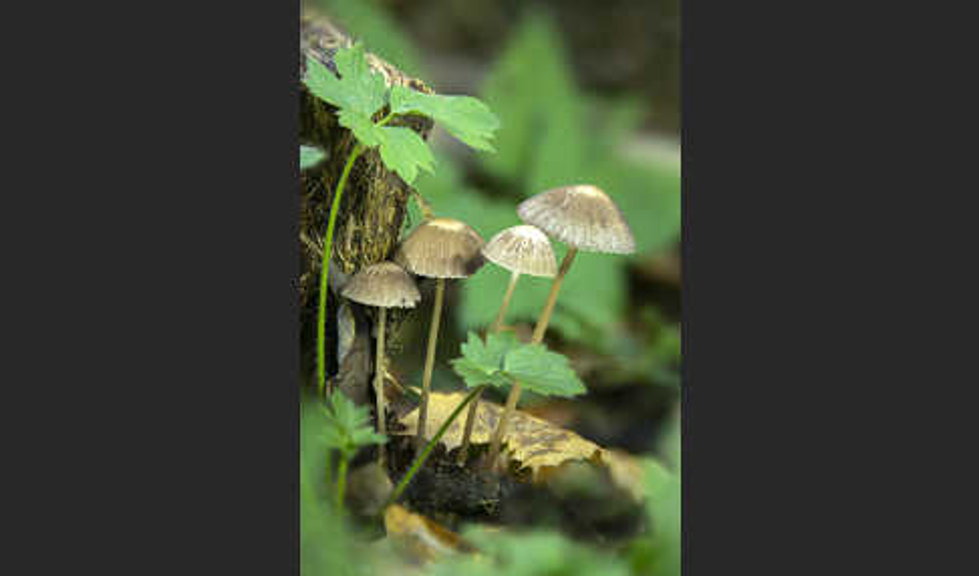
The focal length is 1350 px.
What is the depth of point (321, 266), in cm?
38.7
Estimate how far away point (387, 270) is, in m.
0.38
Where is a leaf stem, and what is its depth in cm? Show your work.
Pixel: (327, 270)
Edges: (321, 393), (357, 144)
Apparent size = √((357 - 321)² + (393 - 144)²) = 252 px
True size ≈ 7.1 cm
Distance = focal length × true size / apparent size = 1350 × 7.1 / 252 = 38.0 cm
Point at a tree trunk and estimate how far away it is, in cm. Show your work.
Pixel: (355, 214)
Edges: (335, 25), (347, 371)
Apparent size = √((347 - 335)² + (371 - 25)²) = 346 px
True size ≈ 10.0 cm
Distance = focal length × true size / apparent size = 1350 × 10.0 / 346 = 39.0 cm
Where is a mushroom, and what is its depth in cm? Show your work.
Pixel: (581, 234)
Edges: (488, 462), (593, 186)
Apparent size = √((593 - 488)² + (462 - 186)²) = 295 px
True size ≈ 8.2 cm
Distance = focal length × true size / apparent size = 1350 × 8.2 / 295 = 37.5 cm
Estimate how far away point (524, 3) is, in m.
0.39
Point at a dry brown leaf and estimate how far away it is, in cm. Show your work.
Pixel: (528, 442)
Edges: (407, 413), (641, 474)
Apparent size = √((641 - 407)² + (474 - 413)²) = 242 px
True size ≈ 6.9 cm
Distance = focal length × true size / apparent size = 1350 × 6.9 / 242 = 38.5 cm
